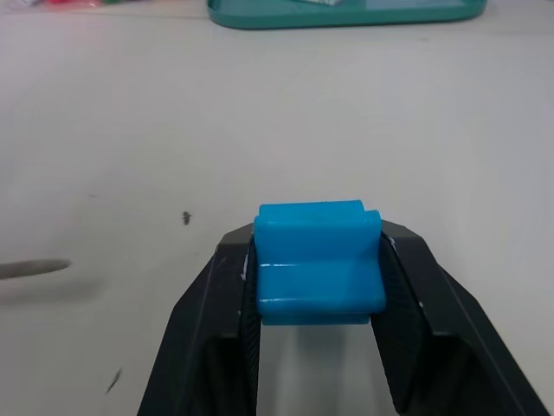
Comparing the point at (314, 385) with the point at (99, 303), the nearer to the camera is the point at (314, 385).
The distance from the point at (314, 385) to the point at (234, 315) is 50 mm.
The estimated depth of the point at (322, 286) from the camera is 75 mm.
The point at (255, 299) lies at a distance from the point at (217, 310) of about 14 mm.
From the viewpoint of this photo, the point at (234, 315) is 61 mm away.
The point at (255, 299) is at a depth of 74 mm.
